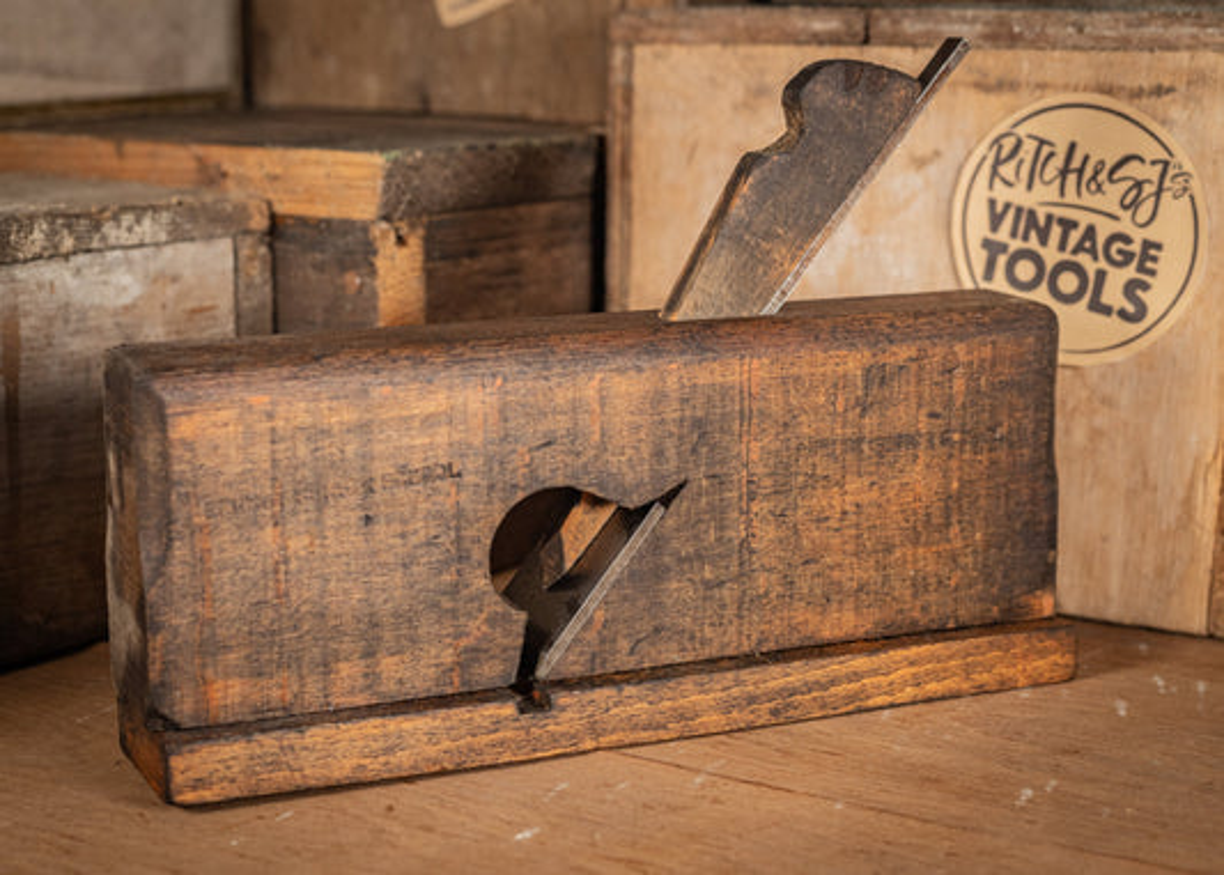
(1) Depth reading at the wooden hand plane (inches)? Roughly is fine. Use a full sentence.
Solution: The wooden hand plane sits 25 in from the camera.
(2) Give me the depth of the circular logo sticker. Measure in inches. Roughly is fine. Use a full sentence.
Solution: From where the picture was taken, the circular logo sticker is about 28 in away.
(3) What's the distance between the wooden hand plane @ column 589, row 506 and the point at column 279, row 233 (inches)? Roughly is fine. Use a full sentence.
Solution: The Euclidean distance from the wooden hand plane @ column 589, row 506 to the point at column 279, row 233 measures 7 in.
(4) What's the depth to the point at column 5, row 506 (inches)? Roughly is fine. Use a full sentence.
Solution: The camera sees the point at column 5, row 506 at a depth of 27 in.
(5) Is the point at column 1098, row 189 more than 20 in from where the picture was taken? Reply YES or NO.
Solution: YES
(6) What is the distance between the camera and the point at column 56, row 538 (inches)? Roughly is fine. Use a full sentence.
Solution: The camera depth at the point at column 56, row 538 is 27 in.
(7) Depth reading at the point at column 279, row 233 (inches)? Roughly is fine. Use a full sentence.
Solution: From where the picture was taken, the point at column 279, row 233 is about 30 in away.
